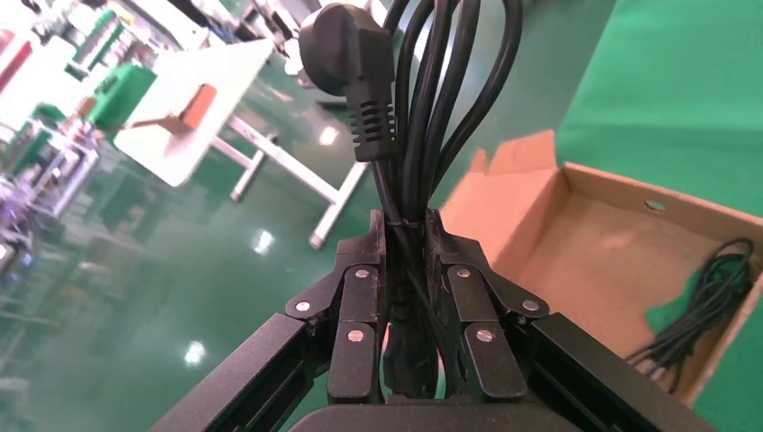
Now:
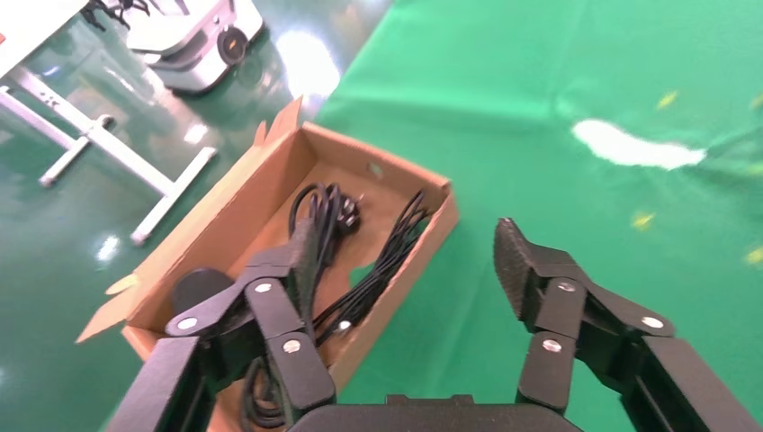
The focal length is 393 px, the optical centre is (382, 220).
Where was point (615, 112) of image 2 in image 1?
out of view
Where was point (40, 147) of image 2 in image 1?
[222, 165]
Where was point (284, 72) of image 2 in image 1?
hidden
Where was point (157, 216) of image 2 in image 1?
[328, 222]
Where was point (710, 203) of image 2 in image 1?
out of view
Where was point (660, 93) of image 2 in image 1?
out of view
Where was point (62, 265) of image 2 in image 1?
[253, 265]
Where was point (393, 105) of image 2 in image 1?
[646, 131]
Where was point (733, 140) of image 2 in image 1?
out of view
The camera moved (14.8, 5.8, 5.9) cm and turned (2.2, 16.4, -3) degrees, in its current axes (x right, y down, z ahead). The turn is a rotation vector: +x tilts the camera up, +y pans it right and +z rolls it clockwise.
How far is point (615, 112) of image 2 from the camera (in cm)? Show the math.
In image 1: out of view, so can't triangulate
Estimated depth ≈ 34.3 cm
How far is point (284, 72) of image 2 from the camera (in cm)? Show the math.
In image 1: hidden, so can't triangulate
Estimated depth ≈ 200.8 cm
